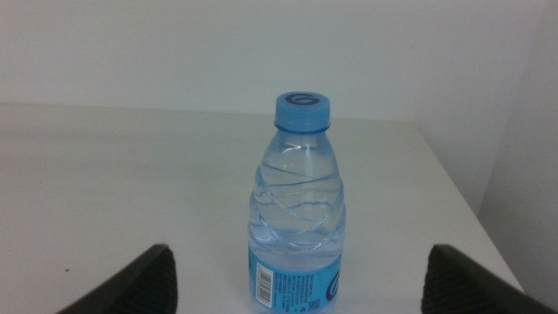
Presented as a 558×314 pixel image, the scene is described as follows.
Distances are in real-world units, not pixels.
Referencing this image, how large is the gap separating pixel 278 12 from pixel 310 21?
1.83 inches

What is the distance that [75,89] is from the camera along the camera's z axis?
0.641 m

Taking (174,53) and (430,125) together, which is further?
(430,125)

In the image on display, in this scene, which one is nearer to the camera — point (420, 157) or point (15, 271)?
point (15, 271)

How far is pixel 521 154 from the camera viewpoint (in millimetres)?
610

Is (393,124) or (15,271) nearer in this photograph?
(15,271)

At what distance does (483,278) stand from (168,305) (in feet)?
0.253

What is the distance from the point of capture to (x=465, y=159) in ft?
2.243

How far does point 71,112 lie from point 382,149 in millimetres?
446

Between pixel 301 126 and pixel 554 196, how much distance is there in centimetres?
45.6

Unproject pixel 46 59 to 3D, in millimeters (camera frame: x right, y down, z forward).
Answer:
(-339, -142, 619)

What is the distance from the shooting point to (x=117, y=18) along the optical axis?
0.588 meters

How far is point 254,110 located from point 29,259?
0.380 metres

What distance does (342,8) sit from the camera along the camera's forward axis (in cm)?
57.4

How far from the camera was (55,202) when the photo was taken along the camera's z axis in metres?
0.418

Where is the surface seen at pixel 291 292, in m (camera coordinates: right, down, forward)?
(0.008, 0.085, 0.266)

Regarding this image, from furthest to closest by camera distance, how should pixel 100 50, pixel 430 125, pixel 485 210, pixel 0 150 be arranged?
pixel 485 210
pixel 430 125
pixel 100 50
pixel 0 150

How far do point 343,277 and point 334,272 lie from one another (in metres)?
0.070

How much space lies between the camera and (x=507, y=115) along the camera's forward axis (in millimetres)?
645

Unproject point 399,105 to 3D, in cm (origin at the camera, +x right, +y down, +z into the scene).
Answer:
(18.4, -7.9, 64.1)

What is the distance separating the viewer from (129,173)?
0.475 metres

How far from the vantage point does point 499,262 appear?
1.182 ft

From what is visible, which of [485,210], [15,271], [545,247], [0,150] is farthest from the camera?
[485,210]
